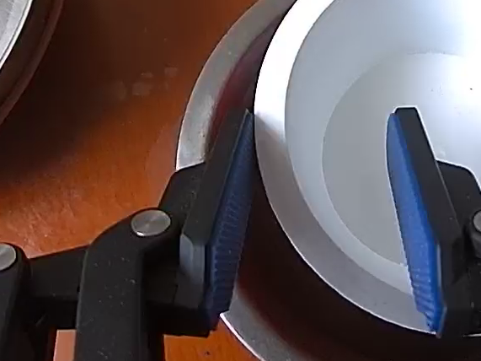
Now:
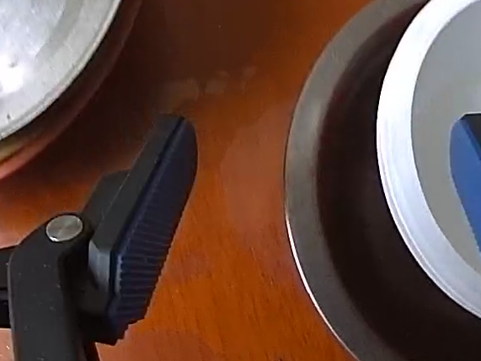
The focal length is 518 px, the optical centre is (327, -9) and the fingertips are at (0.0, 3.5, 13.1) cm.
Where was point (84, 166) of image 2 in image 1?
[22, 168]
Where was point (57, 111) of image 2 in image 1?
out of view
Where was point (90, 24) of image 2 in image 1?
[11, 34]
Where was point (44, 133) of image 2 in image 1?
out of view
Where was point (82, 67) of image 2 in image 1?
out of view
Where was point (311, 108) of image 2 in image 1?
[204, 101]
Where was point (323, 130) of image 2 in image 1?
[213, 123]
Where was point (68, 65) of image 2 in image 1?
out of view
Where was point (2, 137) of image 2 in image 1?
out of view
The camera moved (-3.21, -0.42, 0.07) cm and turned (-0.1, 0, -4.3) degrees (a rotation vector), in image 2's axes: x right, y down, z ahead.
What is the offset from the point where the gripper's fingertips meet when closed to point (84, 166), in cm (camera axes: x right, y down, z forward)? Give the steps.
In image 1: (22, 168)
Lens distortion: too large to triangulate
Depth by eye ≈ 15.6 cm
Right of the camera ≈ -8.3 cm
Down from the camera ≈ 6.0 cm
Offset = (right, down, depth) - fingertips = (-8.3, 6.0, 15.6) - (0.0, 3.5, 13.1) = (-8.3, 2.5, 2.5) cm
Would closing now pinch that exact spot? no
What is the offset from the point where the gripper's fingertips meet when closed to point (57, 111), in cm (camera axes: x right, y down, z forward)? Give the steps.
In image 1: out of view, so can't triangulate
Depth by eye ≈ 13.2 cm
Right of the camera ≈ -7.8 cm
Down from the camera ≈ 3.5 cm
Offset = (right, down, depth) - fingertips = (-7.8, 3.5, 13.2) - (0.0, 3.5, 13.1) = (-7.8, 0.0, 0.1) cm
Would closing now pinch that exact spot? no
